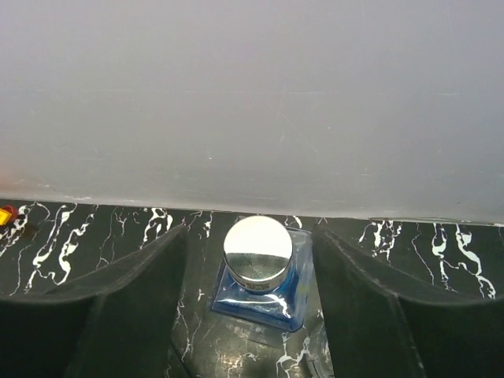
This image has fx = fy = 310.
1. For the silver cap, what's the left/right correction for the gripper? [cm] Digits only. Count right as positive.
0.4
2. What distance is the blue bottle from the robot's fingertips? [cm] Digits only.
1.9
